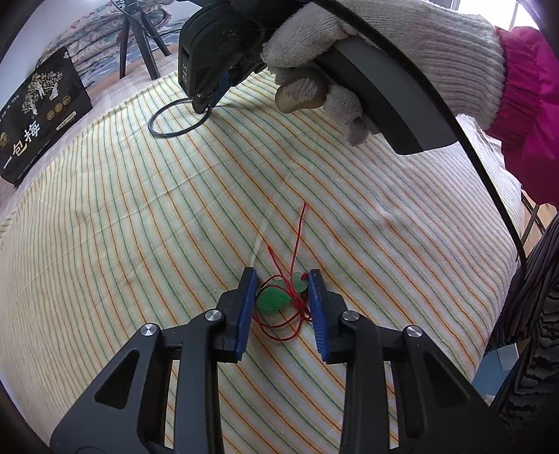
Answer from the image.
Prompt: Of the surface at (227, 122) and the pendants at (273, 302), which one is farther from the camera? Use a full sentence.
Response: Of the pendants at (273, 302) and the surface at (227, 122), the more distant from the viewpoint is the surface at (227, 122).

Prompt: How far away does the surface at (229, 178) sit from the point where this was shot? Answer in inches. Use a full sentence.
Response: The depth at the surface at (229, 178) is 5.8 in.

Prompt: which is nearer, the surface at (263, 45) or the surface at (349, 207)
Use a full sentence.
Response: The surface at (263, 45) and the surface at (349, 207) differ in depth, and the closer of them is the surface at (263, 45).

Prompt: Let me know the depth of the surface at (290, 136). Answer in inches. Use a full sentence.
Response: The range from the camera to the surface at (290, 136) is 6.7 in.

